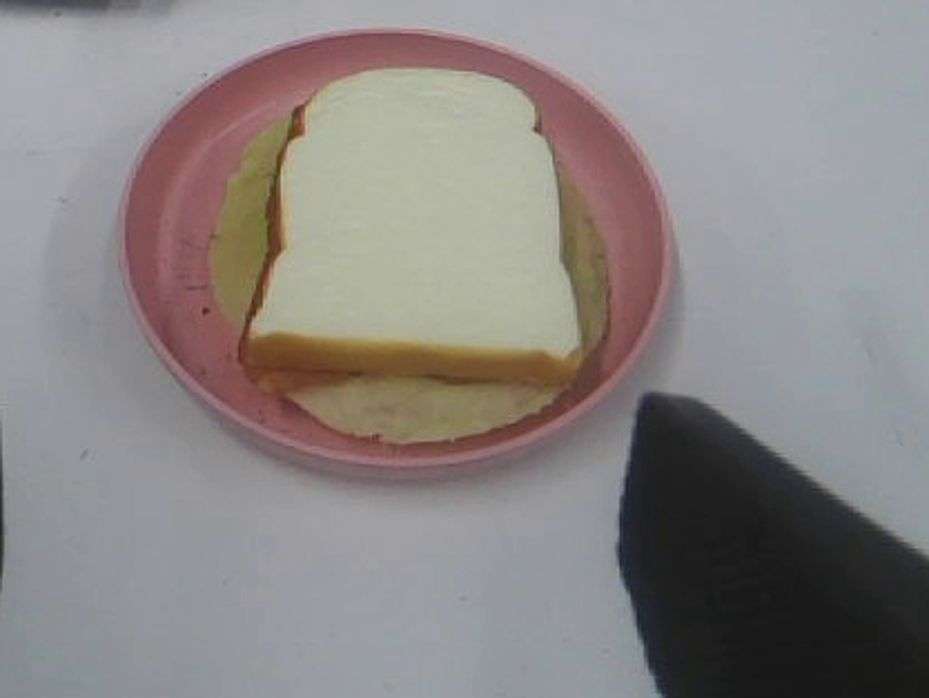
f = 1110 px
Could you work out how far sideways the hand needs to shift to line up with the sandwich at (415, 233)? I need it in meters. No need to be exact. Roughly 0.04 m to the right.
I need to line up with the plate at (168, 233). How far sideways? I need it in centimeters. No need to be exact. 5 cm to the left, roughly.
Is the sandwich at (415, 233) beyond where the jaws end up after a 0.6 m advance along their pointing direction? no
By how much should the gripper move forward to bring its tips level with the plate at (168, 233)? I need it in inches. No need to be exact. Roughly 12 in ahead of the tips.
